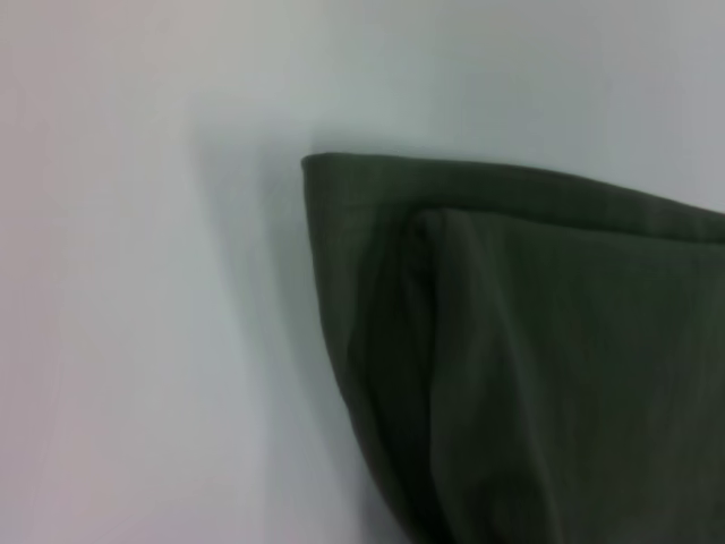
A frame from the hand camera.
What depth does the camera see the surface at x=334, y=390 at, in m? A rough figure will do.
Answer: 0.19
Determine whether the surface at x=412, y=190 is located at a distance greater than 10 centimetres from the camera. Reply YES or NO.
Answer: YES
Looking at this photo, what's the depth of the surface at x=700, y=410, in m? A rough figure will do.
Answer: 0.24
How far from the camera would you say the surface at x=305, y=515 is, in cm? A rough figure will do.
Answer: 18
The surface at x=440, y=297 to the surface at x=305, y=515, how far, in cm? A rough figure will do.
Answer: 7
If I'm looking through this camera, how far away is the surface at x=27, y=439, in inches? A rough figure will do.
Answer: 6
